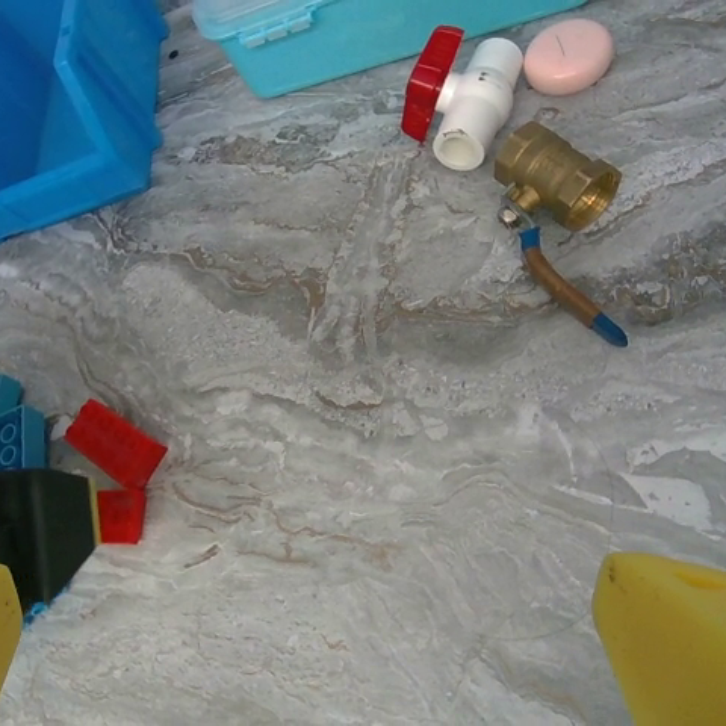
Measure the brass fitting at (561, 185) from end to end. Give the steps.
True size ≈ 6.4 cm
Edges: (500, 150), (605, 210)
Size in pixels = √((605 - 500)² + (210 - 150)²) = 121 px
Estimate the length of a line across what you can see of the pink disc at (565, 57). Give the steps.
True size ≈ 4.8 cm
Edges: (525, 57), (611, 57)
Size in pixels = 611 - 525 = 86 px
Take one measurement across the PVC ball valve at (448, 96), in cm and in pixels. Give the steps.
True size ≈ 6.1 cm
Edges: (409, 86), (508, 112)
Size in pixels = √((508 - 409)² + (112 - 86)²) = 102 px
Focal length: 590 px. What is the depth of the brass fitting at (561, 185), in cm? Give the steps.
Depth = focal length × true size / size in pixels = 590 × 6.4 / 121 = 31.2 cm
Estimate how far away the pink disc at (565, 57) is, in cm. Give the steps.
Depth = focal length × true size / size in pixels = 590 × 4.8 / 86 = 32.9 cm
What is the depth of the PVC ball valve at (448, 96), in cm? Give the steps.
Depth = focal length × true size / size in pixels = 590 × 6.1 / 102 = 35.3 cm
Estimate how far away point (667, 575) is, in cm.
8.0
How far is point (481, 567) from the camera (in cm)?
27.7
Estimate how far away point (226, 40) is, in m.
0.402
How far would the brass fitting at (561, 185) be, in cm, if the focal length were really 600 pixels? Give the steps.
Depth = focal length × true size / size in pixels = 600 × 6.4 / 121 = 31.7 cm
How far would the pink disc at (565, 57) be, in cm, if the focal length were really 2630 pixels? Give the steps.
Depth = focal length × true size / size in pixels = 2630 × 4.8 / 86 = 146.8 cm
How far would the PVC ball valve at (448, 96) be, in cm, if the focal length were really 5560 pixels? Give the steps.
Depth = focal length × true size / size in pixels = 5560 × 6.1 / 102 = 332.5 cm
